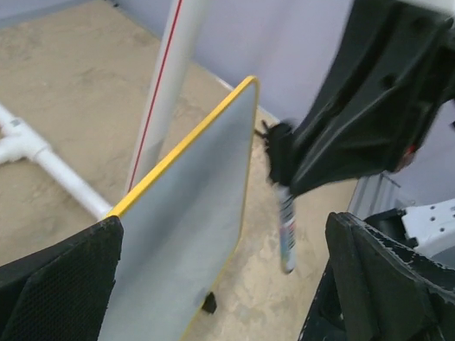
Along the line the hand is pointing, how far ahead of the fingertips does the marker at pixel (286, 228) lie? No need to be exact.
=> 4cm
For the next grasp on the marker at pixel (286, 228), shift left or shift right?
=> right
